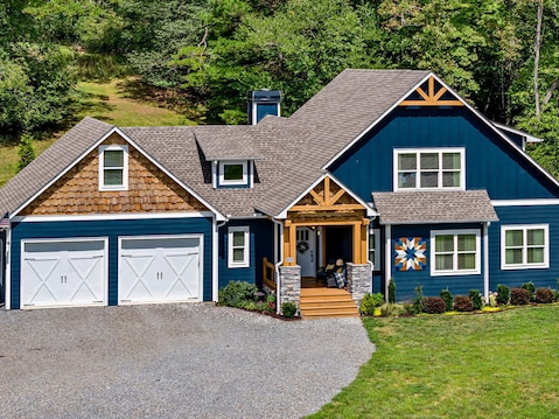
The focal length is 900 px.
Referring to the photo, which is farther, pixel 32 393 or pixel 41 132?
pixel 41 132

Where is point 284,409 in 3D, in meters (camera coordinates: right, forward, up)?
(0.09, 17.92, -3.99)

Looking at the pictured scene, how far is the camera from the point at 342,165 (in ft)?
95.6

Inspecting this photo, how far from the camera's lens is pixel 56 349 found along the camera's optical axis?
22704 millimetres

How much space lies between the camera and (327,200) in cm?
2739

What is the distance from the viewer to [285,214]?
27.2 meters

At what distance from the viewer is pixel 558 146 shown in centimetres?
5233

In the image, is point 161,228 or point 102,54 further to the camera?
point 102,54

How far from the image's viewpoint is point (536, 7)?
54471mm

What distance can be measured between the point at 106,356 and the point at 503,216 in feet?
47.0

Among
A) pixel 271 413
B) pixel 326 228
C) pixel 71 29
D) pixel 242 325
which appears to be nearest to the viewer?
pixel 271 413

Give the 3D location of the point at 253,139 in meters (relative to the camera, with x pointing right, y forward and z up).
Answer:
(-0.95, 33.21, 2.59)

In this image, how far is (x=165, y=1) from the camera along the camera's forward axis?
212 ft

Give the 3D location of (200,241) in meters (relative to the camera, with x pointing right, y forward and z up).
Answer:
(-2.54, 28.73, -1.01)

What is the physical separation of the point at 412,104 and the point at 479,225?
4.51 m

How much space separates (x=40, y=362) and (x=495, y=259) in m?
15.3

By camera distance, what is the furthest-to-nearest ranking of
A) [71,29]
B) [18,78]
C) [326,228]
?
[71,29], [18,78], [326,228]

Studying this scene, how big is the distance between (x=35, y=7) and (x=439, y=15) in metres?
25.9

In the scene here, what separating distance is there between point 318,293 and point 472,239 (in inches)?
215

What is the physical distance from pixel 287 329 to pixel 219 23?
123 ft

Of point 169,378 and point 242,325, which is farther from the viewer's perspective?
point 242,325

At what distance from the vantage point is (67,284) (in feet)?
91.7

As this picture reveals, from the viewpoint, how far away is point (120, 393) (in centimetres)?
1884
